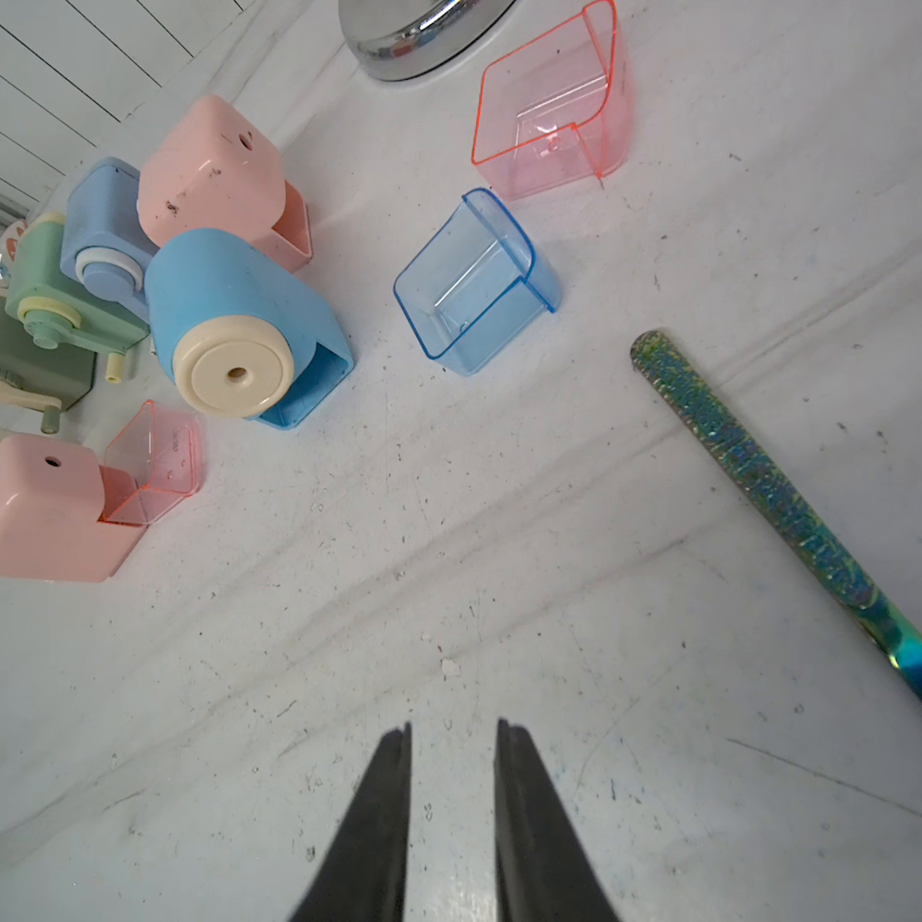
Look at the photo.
What's the image-vertical offset of the pink pencil sharpener at 216,174 from the gripper's line in the wrist camera in inches? Round it. Reply in plain English. Should be 4 inches up.
Tell me whether the pink tray at 579,59 sits left of the fingers. no
Does aligning the hand with the pink pencil sharpener at 216,174 involve moving right? no
Given the gripper's current pointing direction, how far ahead of the fingertips is the pink tray at 579,59 in inches? Round it. Reply in plain English. 9 inches more.
